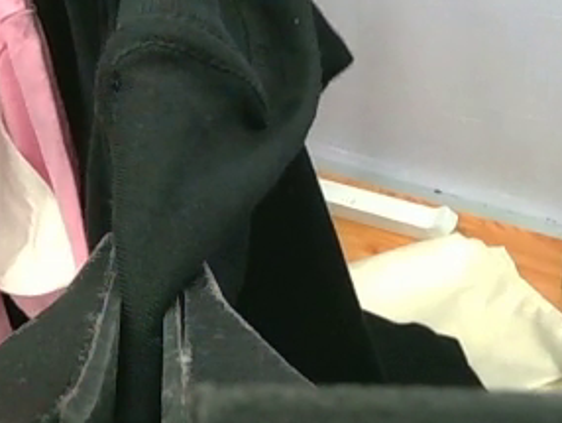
How far back from pixel <226, 168> is pixel <354, 156> along the optical axis?
Along the optical axis, pixel <354, 156> lies beyond pixel <226, 168> by 72.6 cm.

How far is pixel <199, 327> away from pixel <226, 201>?
Straight-line distance, pixel <199, 327> to pixel <226, 201>: 3.9 cm.

Could you tell me how far apart pixel <354, 156> and pixel <226, 168> really are?
Pixel <226, 168> lies at a distance from pixel <354, 156> of about 73.3 cm.

What distance is there between pixel <462, 6> and pixel <474, 337>?
The distance separating pixel <462, 6> and pixel <474, 337> is roughly 29.1 cm.

I'm trying to figure out if pixel <199, 327> or pixel <474, 337> is closer to the camera. Which?
From the camera's viewpoint, the closer of pixel <199, 327> and pixel <474, 337> is pixel <199, 327>.

Camera-to-pixel <541, 258> range?
Relative to the camera, pixel <541, 258> sits at a depth of 76.1 cm.

